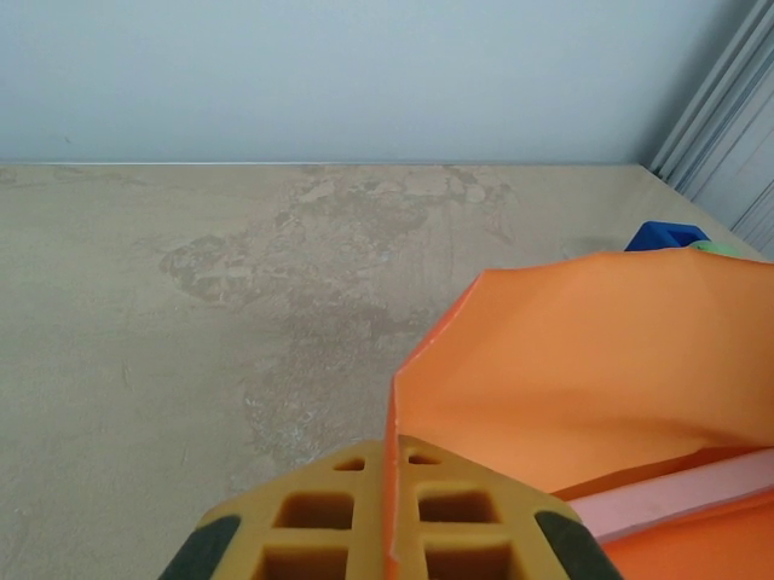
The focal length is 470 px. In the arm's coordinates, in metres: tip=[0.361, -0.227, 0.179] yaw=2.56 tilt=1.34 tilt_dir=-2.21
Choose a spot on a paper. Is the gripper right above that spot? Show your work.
Paper: pixel (581, 351)
Spot straight below the gripper: below the picture
Offset right in the picture ≈ 0.043 m
Offset up in the picture ≈ 0.024 m
Picture right, in the arm's axes = (cos(yaw), sin(yaw)) = (cos(2.56), sin(2.56)) = (-0.836, 0.549)
Picture up, in the arm's axes = (-sin(yaw), cos(yaw)) = (-0.549, -0.836)
Move = offset right * picture right + offset up * picture up = 0.043 * (-0.836, 0.549) + 0.024 * (-0.549, -0.836) = (-0.049, 0.004) m
Goal = tip + move = (0.361, -0.227) + (-0.049, 0.004) = (0.312, -0.223) m
Length of the move = sqrt((-0.049)^2 + 0.004^2) = 0.049 m
Lined up (within 0.02 m)? 0.049 >= 0.02, so no
